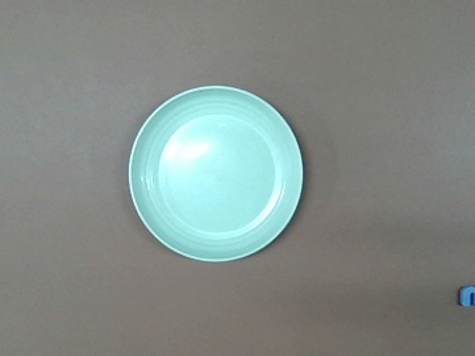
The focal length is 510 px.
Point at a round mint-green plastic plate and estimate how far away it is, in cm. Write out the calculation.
Pixel: (215, 164)
Opposite edges: (215, 86), (215, 260)
Span in pixels = 260 - 86 = 174 px
True span ≈ 19.8 cm
Distance = focal length · true span / span in pixels = 510 · 19.8 / 174 = 58.0 cm
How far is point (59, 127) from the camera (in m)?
0.611
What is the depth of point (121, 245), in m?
0.625
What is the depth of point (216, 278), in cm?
62.4
